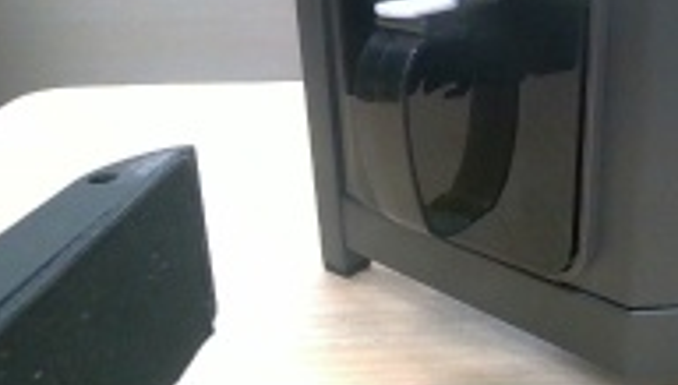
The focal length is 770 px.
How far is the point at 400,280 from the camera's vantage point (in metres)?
0.292

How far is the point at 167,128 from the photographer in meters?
0.503

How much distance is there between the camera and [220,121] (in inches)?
20.08

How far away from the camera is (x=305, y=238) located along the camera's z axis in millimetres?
334

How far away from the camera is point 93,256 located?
0.077 metres

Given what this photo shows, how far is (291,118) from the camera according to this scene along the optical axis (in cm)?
52.0

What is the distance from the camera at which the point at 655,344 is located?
0.652 ft

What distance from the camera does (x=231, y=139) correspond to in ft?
1.566
